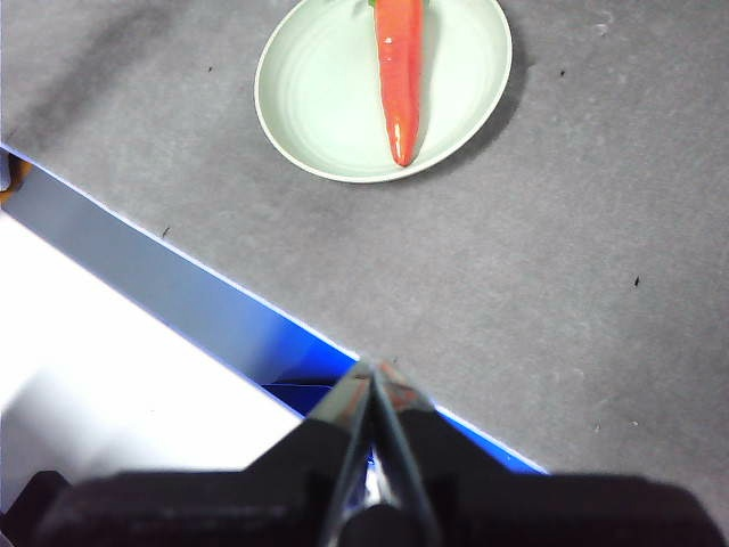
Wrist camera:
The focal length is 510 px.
Q1. Tell me how far into the scene the spot at <537, 38> sits, measured from the camera.
1. 1582mm
2. 391mm
3. 3183mm
4. 786mm
A1. 2

Q2. Guess how far the spot at <648, 39> is from the lens.
1. 82mm
2. 173mm
3. 39mm
4. 367mm
A2. 4

Q3. The spot at <183, 221> is how far from the camera?
1. 412mm
2. 854mm
A3. 1

Q4. At what distance from the camera does the spot at <575, 66> appear?
1. 375mm
2. 250mm
3. 561mm
4. 167mm
A4. 1

Q5. Estimate depth: the spot at <293, 79>.
1. 432mm
2. 3135mm
3. 1620mm
4. 837mm
A5. 1

Q6. Work out how far the spot at <162, 393> is from the camera's viewpoint.
1. 777mm
2. 1612mm
3. 375mm
A6. 3

Q7. The spot at <183, 221> is how far from the spot at <648, 39>?
1. 565mm
2. 372mm
3. 246mm
4. 162mm
A7. 2

Q8. how about the spot at <353, 220>, is it farther than 510mm from the camera
1. Yes
2. No
A8. 2

